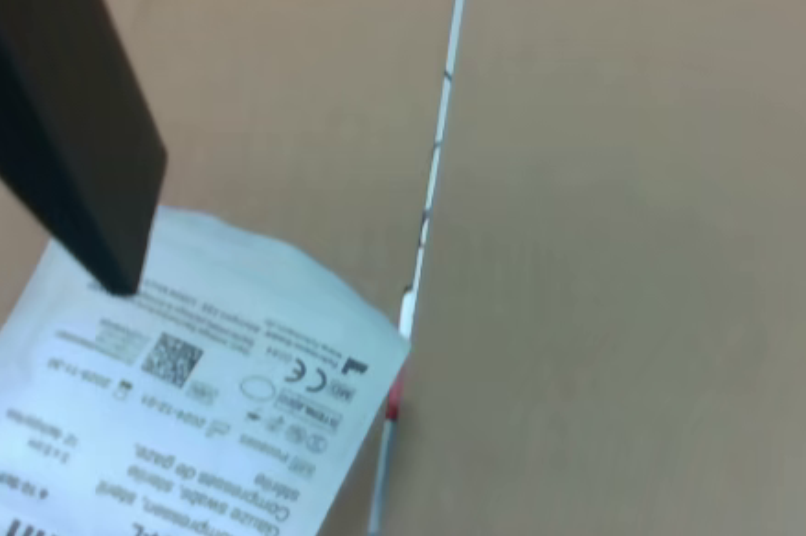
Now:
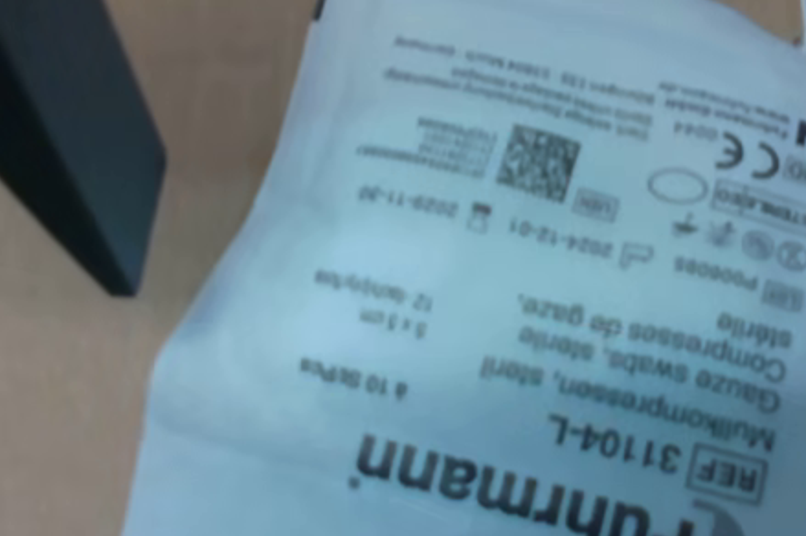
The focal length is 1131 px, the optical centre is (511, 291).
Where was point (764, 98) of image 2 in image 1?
[330, 339]
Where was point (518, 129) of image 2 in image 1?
[164, 336]
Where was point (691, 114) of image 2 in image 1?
[279, 343]
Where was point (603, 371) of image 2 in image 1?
[175, 500]
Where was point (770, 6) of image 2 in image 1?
[397, 258]
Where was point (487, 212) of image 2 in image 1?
[129, 387]
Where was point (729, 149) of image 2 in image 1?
[296, 370]
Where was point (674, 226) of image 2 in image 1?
[247, 414]
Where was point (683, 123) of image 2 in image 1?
[273, 348]
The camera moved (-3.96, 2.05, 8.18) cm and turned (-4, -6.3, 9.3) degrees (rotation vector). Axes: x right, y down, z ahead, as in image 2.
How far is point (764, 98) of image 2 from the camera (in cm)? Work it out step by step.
In image 1: (330, 339)
Lens distortion: small
Without the rotation = (330, 339) rotated by (4, 6.3, -9.3) degrees = (459, 278)
Disparity in x = 459 − 764 = -305 px
Pixels from centre = 459 − 511 = -52 px
Depth = (focal length × move right − pixels from centre × move ahead) ÷ disparity = (1131 × (-3.96) − (-52) × 8.18) ÷ (-305) = (-4478.76 − (-425.36)) ÷ (-305) = -4053.4 ÷ (-305) = 13.3 cm
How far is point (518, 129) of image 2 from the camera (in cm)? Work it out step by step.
In image 1: (164, 336)
Lens distortion: small
Without the rotation = (164, 336) rotated by (4, 6.3, -9.3) degrees = (301, 301)
Disparity in x = 301 − 518 = -217 px
Pixels from centre = 301 − 511 = -210 px
Depth = (focal length × move right − pixels from centre × move ahead) ÷ disparity = (1131 × (-3.96) − (-210) × 8.18) ÷ (-217) = (-4478.76 − (-1717.8)) ÷ (-217) = -2760.96 ÷ (-217) = 12.7 cm
